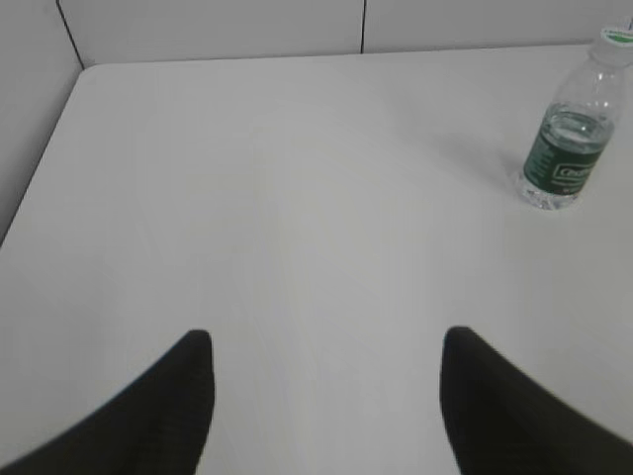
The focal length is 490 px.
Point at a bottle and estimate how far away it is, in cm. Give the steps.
Position in the image: (572, 139)
Opposite edges: (537, 206), (627, 27)
Apparent size = √((627 - 537)² + (206 - 27)²) = 200 px
Actual size ≈ 17.2 cm
Distance = focal length × actual size / apparent size = 490 × 17.2 / 200 = 42.1 cm
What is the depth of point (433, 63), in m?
0.686
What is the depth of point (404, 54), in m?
0.704
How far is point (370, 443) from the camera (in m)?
0.341
